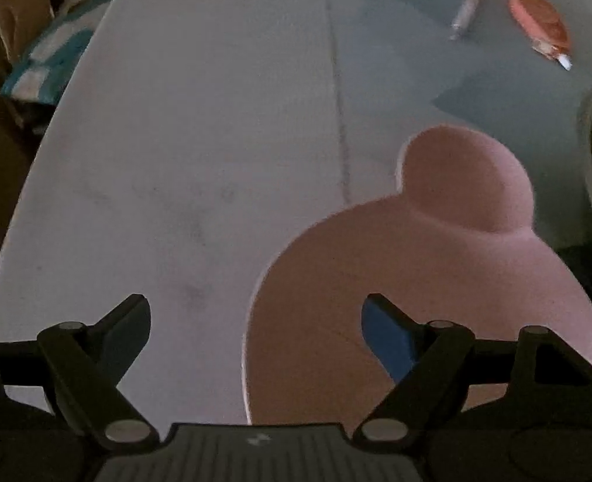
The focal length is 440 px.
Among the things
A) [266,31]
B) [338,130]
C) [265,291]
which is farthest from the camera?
[266,31]

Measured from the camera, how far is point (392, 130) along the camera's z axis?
25.5cm

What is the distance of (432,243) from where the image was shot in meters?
0.202

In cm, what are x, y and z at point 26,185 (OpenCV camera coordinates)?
(-16.5, -3.1, 23.2)

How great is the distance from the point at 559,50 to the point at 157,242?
1.101 feet

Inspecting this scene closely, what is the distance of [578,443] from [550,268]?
153 millimetres

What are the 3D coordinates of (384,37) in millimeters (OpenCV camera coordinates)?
(68, -149, 297)

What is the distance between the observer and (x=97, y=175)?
0.775ft

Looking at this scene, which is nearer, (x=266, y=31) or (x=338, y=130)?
(x=338, y=130)

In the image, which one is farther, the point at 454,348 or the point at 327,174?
the point at 327,174

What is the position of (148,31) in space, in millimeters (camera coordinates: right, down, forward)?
(-112, -160, 296)

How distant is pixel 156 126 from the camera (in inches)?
9.97

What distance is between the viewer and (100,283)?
20.7 cm

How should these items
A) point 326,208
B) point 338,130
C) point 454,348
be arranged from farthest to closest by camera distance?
point 338,130
point 326,208
point 454,348

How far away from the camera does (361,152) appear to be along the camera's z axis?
0.813 feet

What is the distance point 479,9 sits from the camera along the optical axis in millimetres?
323

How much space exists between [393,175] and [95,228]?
0.550ft

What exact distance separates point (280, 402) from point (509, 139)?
213mm

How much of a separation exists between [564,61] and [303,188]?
0.253m

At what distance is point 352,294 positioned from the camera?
7.45 inches

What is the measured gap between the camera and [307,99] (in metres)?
0.265

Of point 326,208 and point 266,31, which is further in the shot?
point 266,31

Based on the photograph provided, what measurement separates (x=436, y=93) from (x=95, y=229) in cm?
22.9
